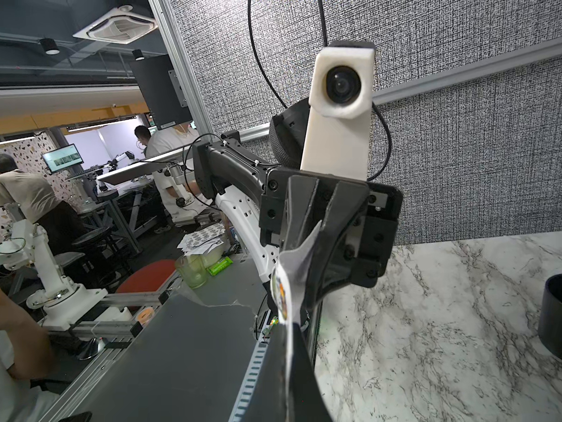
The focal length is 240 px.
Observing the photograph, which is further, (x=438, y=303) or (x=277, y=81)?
(x=277, y=81)

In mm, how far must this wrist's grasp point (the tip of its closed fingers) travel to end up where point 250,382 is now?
475

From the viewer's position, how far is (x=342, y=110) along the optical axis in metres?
0.13

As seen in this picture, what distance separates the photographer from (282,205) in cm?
17.5

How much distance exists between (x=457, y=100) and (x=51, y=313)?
1318 mm

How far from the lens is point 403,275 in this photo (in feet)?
1.96

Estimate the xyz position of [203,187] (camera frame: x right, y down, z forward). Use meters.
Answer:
(-0.154, -0.045, 0.477)

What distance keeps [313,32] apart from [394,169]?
1.346 feet

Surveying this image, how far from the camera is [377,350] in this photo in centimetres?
45.6

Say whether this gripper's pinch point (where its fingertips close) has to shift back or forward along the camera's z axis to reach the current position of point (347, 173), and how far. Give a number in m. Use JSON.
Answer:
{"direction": "forward", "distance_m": 0.063}

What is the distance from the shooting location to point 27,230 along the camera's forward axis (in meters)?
0.78

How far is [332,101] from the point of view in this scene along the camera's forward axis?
0.441ft

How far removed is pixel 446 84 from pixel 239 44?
1.782 ft

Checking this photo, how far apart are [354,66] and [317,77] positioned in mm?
21

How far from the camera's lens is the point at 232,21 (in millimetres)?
631

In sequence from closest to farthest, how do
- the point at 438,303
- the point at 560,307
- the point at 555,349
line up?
the point at 560,307
the point at 555,349
the point at 438,303

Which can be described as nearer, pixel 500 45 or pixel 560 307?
pixel 560 307

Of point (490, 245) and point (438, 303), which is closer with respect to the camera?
point (438, 303)

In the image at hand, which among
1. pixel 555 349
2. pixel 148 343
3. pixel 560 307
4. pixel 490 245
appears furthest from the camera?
pixel 148 343

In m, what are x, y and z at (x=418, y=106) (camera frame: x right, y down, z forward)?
(0.360, -0.256, 0.598)

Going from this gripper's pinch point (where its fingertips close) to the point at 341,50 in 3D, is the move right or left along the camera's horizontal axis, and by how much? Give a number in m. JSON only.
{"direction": "right", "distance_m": 0.031}

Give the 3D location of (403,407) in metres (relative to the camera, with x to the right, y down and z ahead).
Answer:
(0.192, 0.285, 0.370)

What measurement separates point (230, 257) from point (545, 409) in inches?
33.15

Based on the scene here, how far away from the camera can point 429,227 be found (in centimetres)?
72.2

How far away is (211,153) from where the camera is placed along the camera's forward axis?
1.396 ft

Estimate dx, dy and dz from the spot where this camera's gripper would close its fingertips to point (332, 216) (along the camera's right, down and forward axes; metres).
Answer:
(0.026, -0.046, 0.037)

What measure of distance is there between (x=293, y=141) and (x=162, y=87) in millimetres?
804
